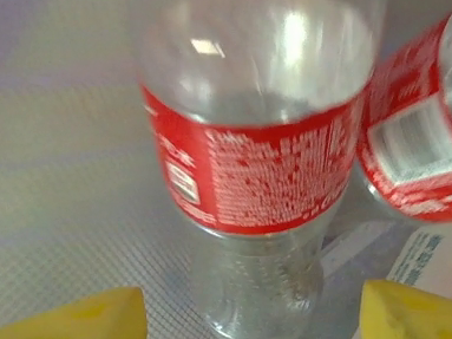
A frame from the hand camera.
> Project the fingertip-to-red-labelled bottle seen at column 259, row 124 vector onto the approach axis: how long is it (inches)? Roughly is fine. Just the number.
1
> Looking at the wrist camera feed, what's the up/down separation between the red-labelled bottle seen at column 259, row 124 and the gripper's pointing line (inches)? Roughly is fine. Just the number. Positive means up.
1
